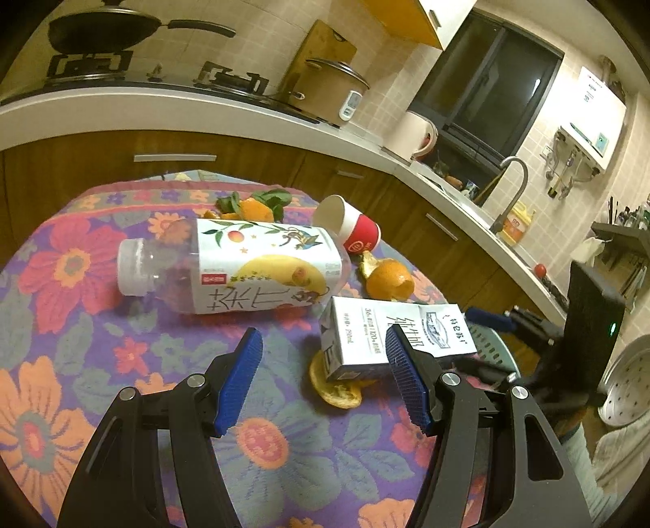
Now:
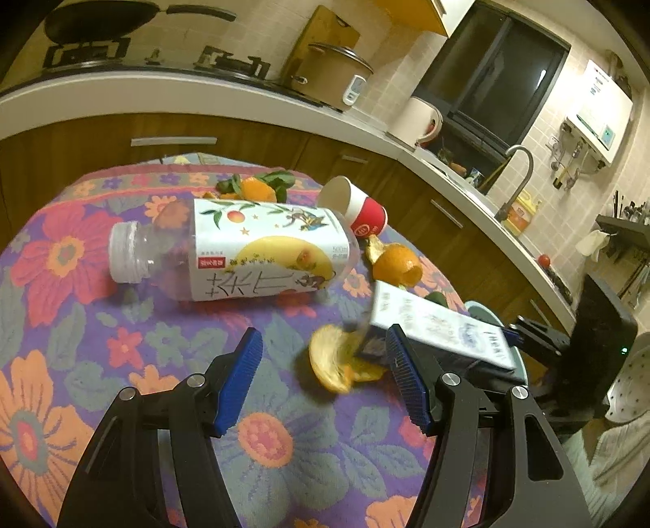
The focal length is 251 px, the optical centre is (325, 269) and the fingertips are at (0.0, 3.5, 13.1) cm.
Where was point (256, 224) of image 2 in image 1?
[254, 244]
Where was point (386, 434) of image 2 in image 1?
[378, 440]
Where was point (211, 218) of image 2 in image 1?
[212, 237]
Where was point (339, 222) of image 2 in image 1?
[332, 240]
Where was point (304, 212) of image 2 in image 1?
[299, 231]
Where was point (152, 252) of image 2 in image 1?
[157, 268]
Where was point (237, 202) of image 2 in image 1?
[236, 222]
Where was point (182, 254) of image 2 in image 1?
[184, 270]
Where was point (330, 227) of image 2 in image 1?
[324, 245]
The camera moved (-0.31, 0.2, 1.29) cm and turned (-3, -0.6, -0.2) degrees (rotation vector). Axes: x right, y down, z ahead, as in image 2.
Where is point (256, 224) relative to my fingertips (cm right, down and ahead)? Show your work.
In image 1: (254, 244)
Lens distortion: small
With the camera's turn undone = (254, 244) rotated by (3, 0.6, 0.2) degrees = (256, 230)
Shift in y = 230 − 224 = 6 px, too small to triangulate
Estimated depth ≈ 15.5 cm
Right of the camera = (x − centre x) × depth ÷ focal length = (256 − 325) × 15.5 ÷ 251 = -4.3 cm
Down from the camera = (y − centre y) × depth ÷ focal length = (224 − 269) × 15.5 ÷ 251 = -2.8 cm
From the fingertips = (right, down, depth) − fingertips = (-4.3, -2.8, 15.5) − (0.0, 3.5, 13.1) = (-4.3, -6.3, 2.4) cm
Between the fingers? no
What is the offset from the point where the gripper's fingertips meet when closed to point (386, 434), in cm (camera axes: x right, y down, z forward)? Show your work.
In image 1: (378, 440)
Lens distortion: too large to triangulate
Estimated depth ≈ 15.2 cm
Right of the camera ≈ 4.6 cm
Down from the camera ≈ 12.3 cm
From the fingertips = (right, down, depth) − fingertips = (4.6, 12.3, 15.2) − (0.0, 3.5, 13.1) = (4.6, 8.8, 2.1) cm
Between the fingers? no
